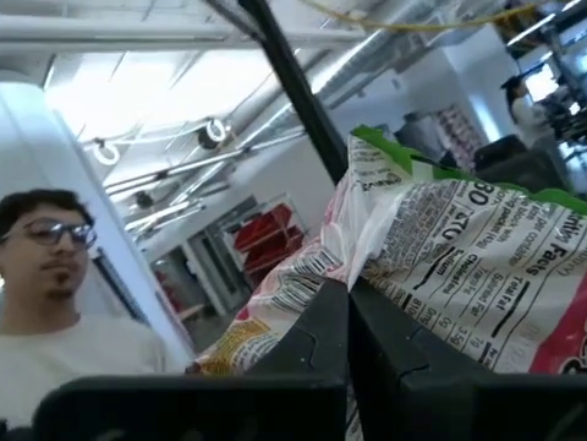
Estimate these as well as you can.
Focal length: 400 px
The depth at the point at (214, 262) is 4.87 metres.
The point at (184, 250) sits 4.85 metres from the camera.
For the point at (495, 86) versus the point at (162, 28), the deeper object is the point at (495, 86).
In the depth comparison of the point at (34, 162) and the point at (210, 90), the closer one is the point at (34, 162).
The real-world distance between the point at (495, 86) and the point at (299, 36) is approximately 2.37 metres.
From the lens, the point at (299, 36) is about 3.80 metres away.
